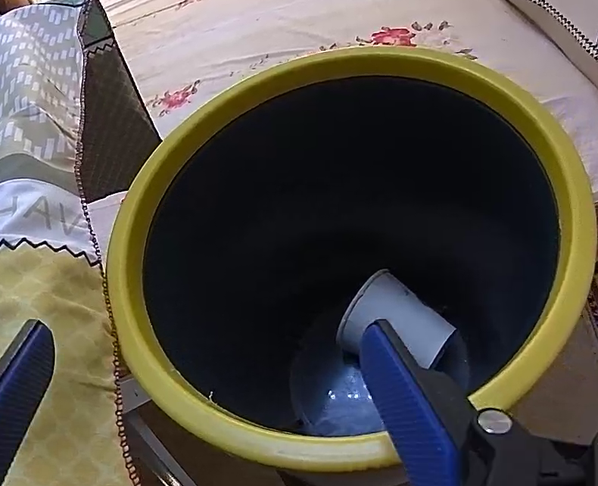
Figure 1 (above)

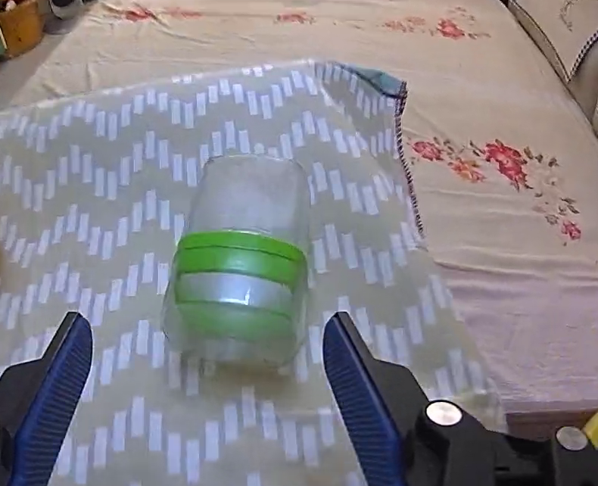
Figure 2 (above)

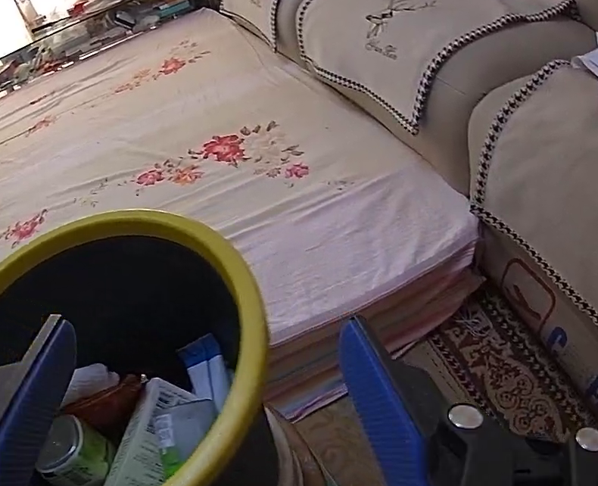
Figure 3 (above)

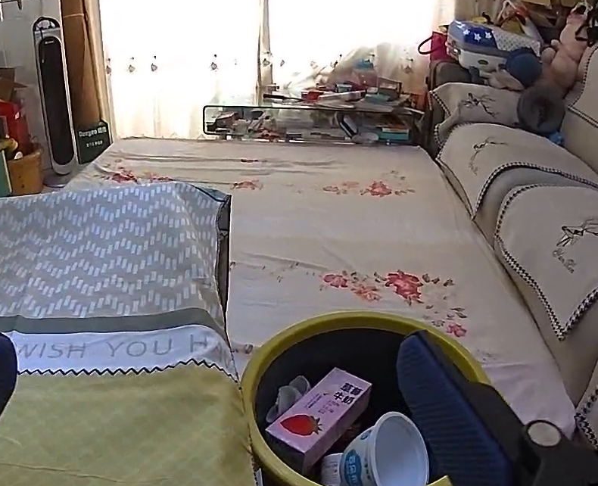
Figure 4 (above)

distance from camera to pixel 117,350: 14.3in
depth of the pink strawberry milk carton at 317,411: 17.3in
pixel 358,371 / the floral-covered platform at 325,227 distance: 48.0in
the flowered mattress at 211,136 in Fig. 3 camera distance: 50.0in
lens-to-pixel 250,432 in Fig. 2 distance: 6.3in
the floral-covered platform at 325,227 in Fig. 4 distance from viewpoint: 67.0in
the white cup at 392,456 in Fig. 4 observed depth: 14.9in
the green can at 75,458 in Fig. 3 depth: 11.2in
